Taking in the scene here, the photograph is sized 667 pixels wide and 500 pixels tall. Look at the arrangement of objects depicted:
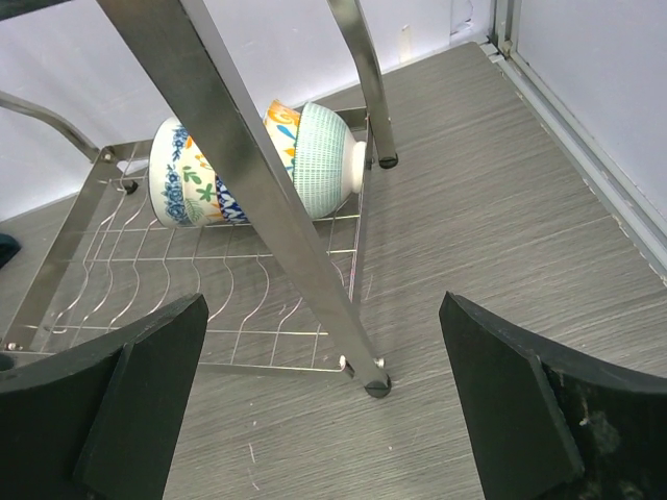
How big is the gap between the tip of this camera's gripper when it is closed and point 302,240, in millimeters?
32

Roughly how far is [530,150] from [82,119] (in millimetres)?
581

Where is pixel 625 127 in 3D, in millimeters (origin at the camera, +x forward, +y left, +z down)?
(419, -308, -132)

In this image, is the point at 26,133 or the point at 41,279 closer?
the point at 41,279

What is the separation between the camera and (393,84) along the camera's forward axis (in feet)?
1.821

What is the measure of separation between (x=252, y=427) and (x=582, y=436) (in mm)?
346

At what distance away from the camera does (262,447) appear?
0.358 m

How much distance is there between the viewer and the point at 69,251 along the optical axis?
0.526 m

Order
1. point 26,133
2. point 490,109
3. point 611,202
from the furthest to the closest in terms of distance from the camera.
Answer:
point 26,133, point 490,109, point 611,202

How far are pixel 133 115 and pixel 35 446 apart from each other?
0.606 m

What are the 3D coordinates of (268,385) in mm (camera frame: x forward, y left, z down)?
(385, 56, 124)

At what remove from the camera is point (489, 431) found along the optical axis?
10.7 centimetres

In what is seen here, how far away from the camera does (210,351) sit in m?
0.422

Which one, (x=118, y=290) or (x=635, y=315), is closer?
(x=635, y=315)

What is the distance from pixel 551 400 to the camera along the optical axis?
0.076m

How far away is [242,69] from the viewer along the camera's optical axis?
1.821 ft

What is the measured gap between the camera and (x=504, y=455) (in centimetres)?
9.7

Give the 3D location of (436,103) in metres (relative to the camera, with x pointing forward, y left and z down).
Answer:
(0.514, -0.136, -0.191)

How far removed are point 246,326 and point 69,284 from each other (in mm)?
278

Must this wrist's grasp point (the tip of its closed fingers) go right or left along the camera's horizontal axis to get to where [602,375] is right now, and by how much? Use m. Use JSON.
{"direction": "right", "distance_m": 0.052}

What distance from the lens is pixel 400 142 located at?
0.497 metres

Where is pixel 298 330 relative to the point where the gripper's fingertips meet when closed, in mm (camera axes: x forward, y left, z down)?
(257, 27, 57)

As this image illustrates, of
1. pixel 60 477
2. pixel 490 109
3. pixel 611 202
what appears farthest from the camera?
pixel 490 109

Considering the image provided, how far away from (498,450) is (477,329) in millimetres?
31

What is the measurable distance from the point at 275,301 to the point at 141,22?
0.353 meters

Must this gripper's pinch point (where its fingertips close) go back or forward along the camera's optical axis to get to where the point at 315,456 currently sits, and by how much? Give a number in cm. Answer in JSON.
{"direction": "forward", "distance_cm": 19.2}

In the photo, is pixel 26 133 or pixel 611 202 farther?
pixel 26 133
